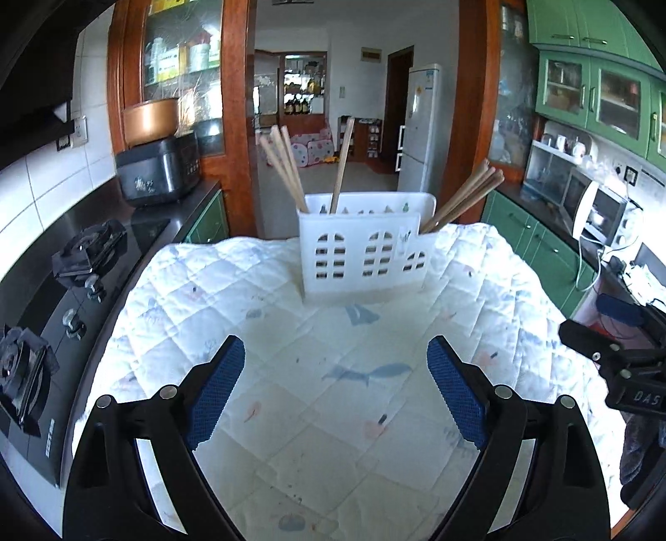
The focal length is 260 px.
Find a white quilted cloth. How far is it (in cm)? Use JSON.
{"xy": [336, 438], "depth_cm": 21.7}
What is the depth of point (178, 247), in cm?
47.6
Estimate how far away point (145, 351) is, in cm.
27.1
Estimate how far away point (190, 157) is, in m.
0.747
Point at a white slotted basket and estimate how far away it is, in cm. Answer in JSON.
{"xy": [366, 252], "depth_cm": 32.5}
